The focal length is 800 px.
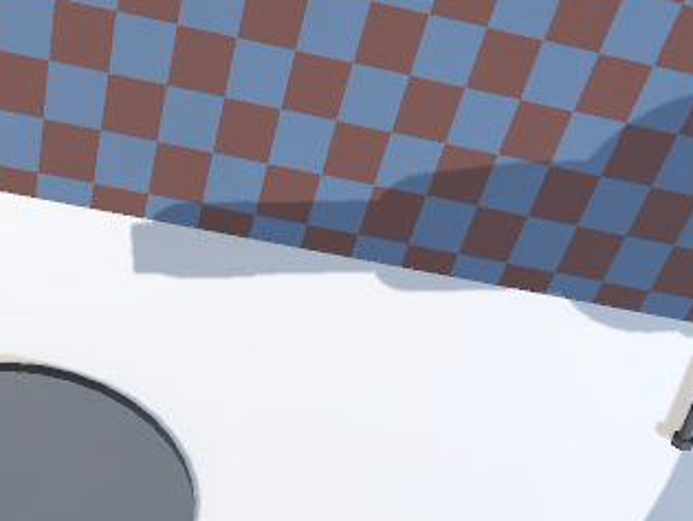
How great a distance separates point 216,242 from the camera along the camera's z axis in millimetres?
184

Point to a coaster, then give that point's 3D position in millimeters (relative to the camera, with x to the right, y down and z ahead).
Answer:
[23, 493], at (-87, 63, 203)

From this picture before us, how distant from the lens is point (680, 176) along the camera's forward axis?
0.629 ft

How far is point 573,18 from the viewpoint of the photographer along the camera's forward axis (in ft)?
0.566

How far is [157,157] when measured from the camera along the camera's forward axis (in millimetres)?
171
